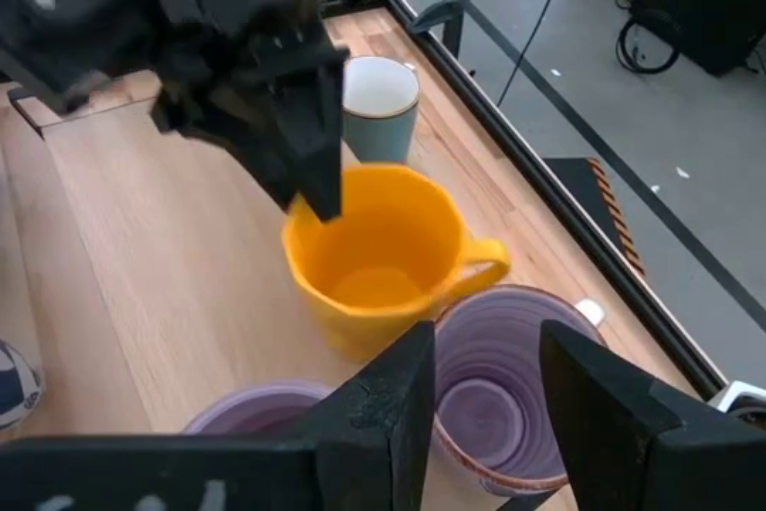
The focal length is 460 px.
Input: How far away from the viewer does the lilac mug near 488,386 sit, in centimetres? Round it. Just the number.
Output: 25
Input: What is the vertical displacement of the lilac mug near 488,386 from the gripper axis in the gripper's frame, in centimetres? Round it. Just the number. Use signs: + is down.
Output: 10
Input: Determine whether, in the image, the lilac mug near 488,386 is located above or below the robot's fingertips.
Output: below
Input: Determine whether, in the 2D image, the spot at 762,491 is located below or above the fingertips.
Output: below
